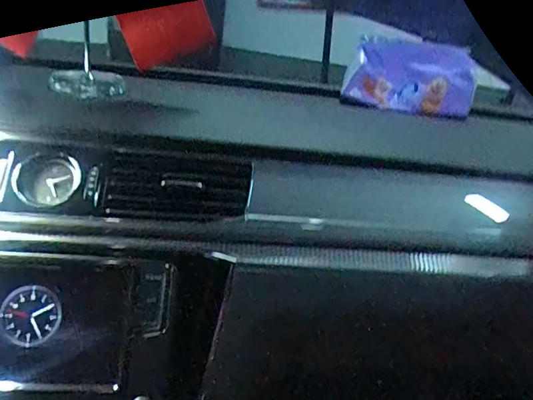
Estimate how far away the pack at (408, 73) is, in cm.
58.0
